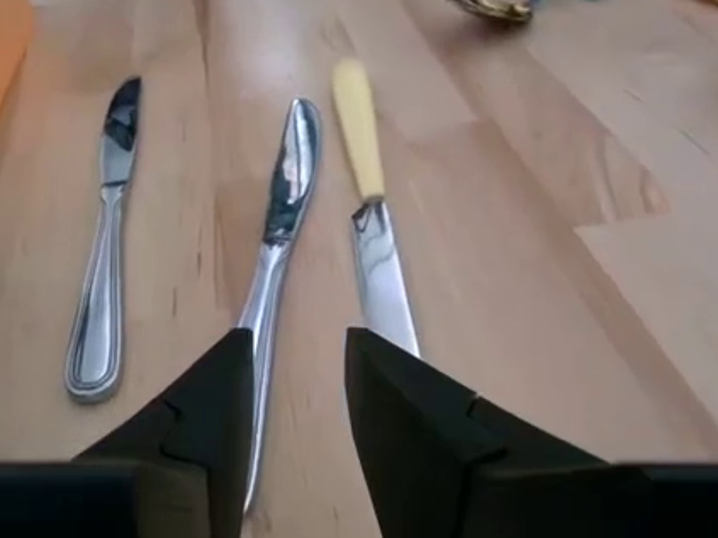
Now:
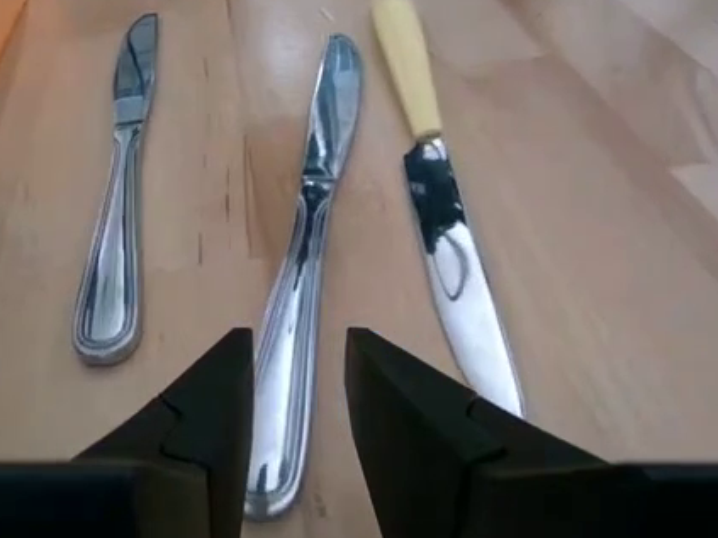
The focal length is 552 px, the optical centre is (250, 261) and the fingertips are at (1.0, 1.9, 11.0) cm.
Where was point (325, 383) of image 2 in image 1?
[275, 414]
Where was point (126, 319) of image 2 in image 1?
[110, 363]
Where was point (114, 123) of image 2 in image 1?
[101, 183]
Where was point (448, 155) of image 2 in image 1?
[390, 216]
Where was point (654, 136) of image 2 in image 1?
[564, 197]
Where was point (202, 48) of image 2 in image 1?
[181, 111]
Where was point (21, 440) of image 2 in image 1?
[19, 456]
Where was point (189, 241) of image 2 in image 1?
[165, 294]
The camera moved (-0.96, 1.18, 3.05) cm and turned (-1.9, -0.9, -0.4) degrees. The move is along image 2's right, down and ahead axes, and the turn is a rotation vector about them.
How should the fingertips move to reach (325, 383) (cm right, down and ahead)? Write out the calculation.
Same point in image 1: (275, 414)
Lens distortion: small
With the camera's turn undone = (275, 414) rotated by (1.9, 0.9, 0.4) degrees = (282, 395)
Shift in x = 282 - 325 = -43 px
Pixels from centre = 282 - 250 = 32 px
Depth = (focal length · move right - pixels from centre · move ahead) / shift = (552 · (-0.96) - 32 · 3.05) / (-43) = (-529.92 - 97.6) / (-43) = -627.52 / (-43) = 14.6 cm
Right of the camera = (x - centre x) · depth / focal length = (325 - 250) · 14.6 / 552 = 2.0 cm
Down from the camera = (y - centre y) · depth / focal length = (383 - 261) · 14.6 / 552 = 3.2 cm
From the fingertips = (right, down, depth) - fingertips = (2.0, 3.2, 14.6) - (1.0, 1.9, 11.0) = (1.0, 1.3, 3.6) cm
Is that point where the fingertips would close? no
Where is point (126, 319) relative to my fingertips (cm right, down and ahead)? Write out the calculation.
Same point in image 1: (110, 363)
Lens distortion: small
With the camera's turn undone = (110, 363) rotated by (1.9, 0.9, 0.4) degrees = (119, 343)
Shift in y = 343 - 319 = 24 px
Pixels from centre = 343 - 261 = 82 px
Depth = (focal length · move down - pixels from centre · move ahead) / shift = (552 · 1.18 - 82 · 3.05) / 24 = (651.36 - 250.1) / 24 = 401.26 / 24 = 16.7 cm
Right of the camera = (x - centre x) · depth / focal length = (126 - 250) · 16.7 / 552 = -3.8 cm
Down from the camera = (y - centre y) · depth / focal length = (319 - 261) · 16.7 / 552 = 1.8 cm
From the fingertips = (right, down, depth) - fingertips = (-3.8, 1.8, 16.7) - (1.0, 1.9, 11.0) = (-4.8, -0.1, 5.7) cm
Is that point where the fingertips would close? no
